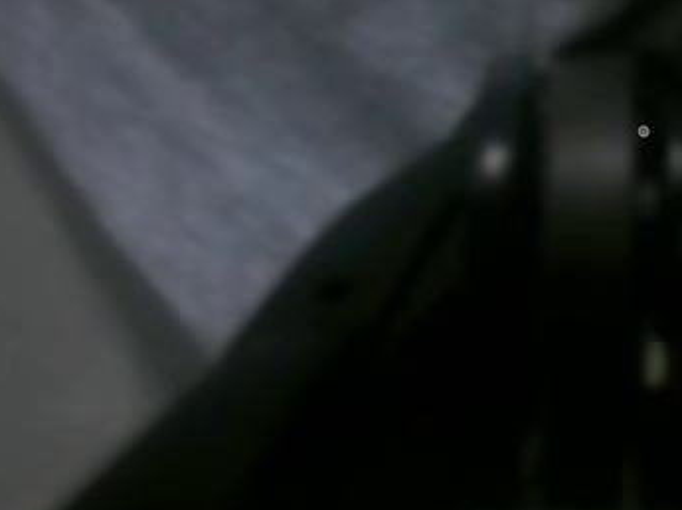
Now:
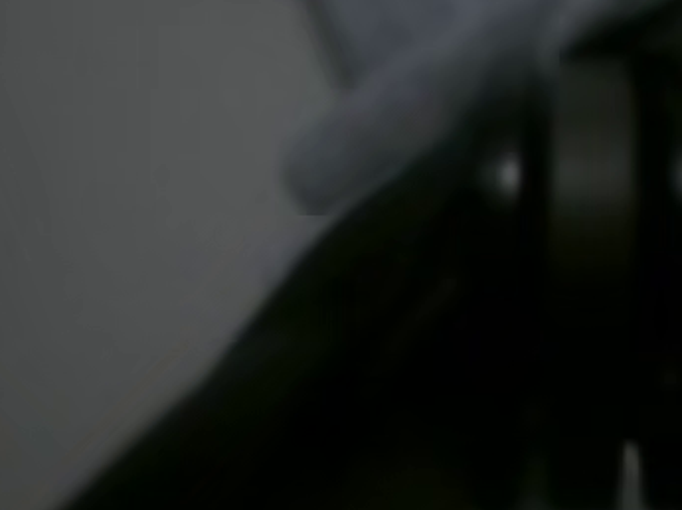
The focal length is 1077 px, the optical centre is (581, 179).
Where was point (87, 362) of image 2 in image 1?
out of view
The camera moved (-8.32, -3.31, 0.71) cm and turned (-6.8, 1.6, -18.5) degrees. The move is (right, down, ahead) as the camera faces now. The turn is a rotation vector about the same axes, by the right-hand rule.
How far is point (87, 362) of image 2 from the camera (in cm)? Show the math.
Same point in image 1: out of view, so can't triangulate
Depth ≈ 19.5 cm
